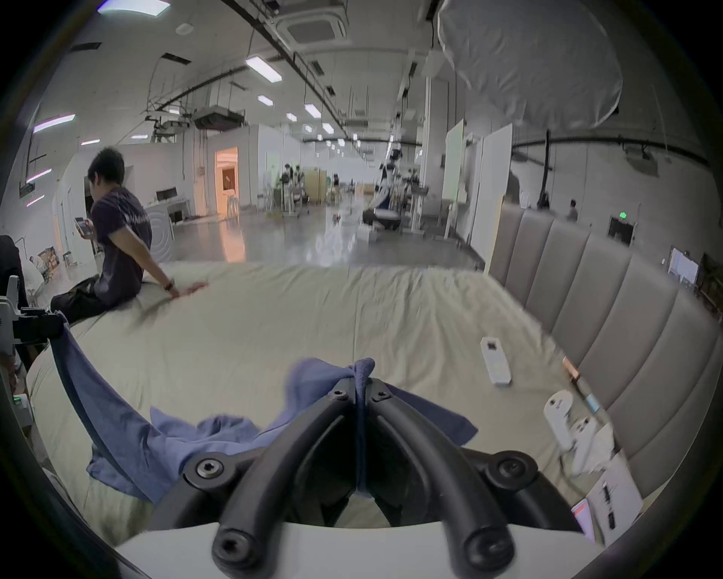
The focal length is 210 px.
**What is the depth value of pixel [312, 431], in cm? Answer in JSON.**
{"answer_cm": 6.4}

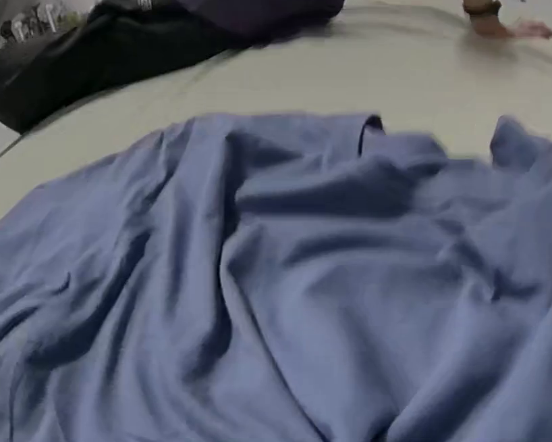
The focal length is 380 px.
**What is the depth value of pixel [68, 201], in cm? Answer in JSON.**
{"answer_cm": 25.1}

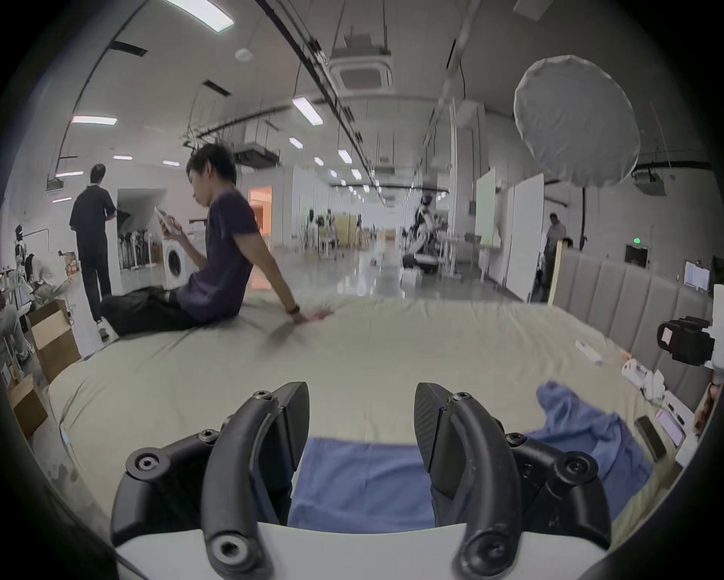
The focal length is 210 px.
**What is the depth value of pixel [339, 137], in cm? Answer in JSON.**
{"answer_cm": 591.7}

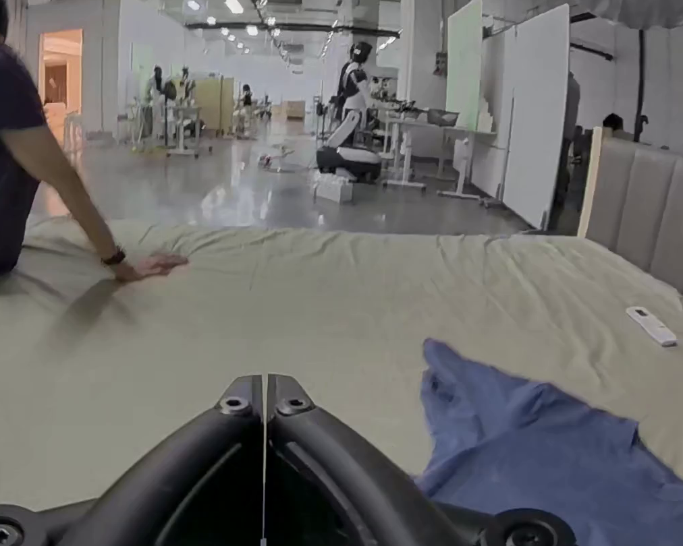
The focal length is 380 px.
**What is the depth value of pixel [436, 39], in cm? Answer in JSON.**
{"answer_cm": 517.2}

